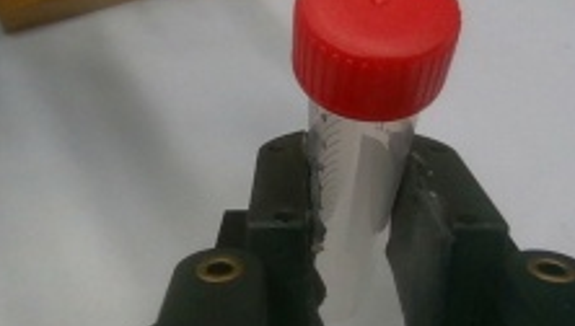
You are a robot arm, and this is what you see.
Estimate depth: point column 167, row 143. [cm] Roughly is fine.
27
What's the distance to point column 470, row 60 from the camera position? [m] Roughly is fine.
0.31
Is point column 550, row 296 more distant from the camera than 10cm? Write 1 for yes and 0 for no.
0
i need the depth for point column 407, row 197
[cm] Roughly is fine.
9
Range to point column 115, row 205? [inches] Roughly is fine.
10
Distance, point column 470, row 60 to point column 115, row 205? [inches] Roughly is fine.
8
